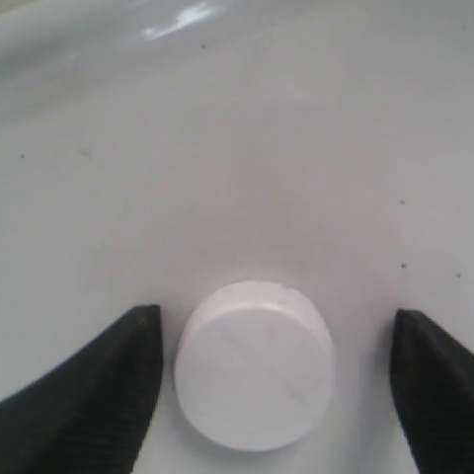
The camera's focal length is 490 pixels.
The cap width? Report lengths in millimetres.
approx. 36 millimeters
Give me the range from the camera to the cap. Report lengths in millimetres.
approx. 110 millimeters
